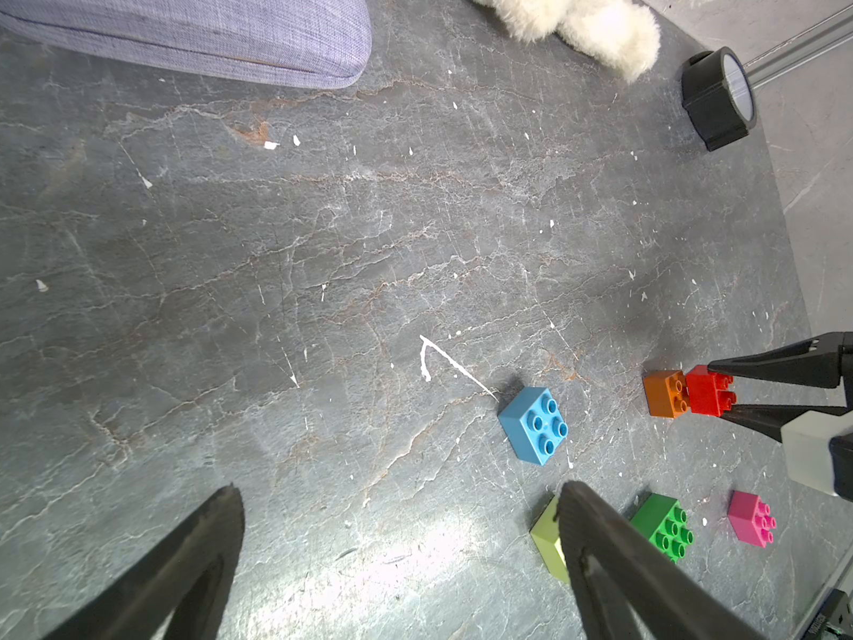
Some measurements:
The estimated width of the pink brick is 4.6 centimetres.
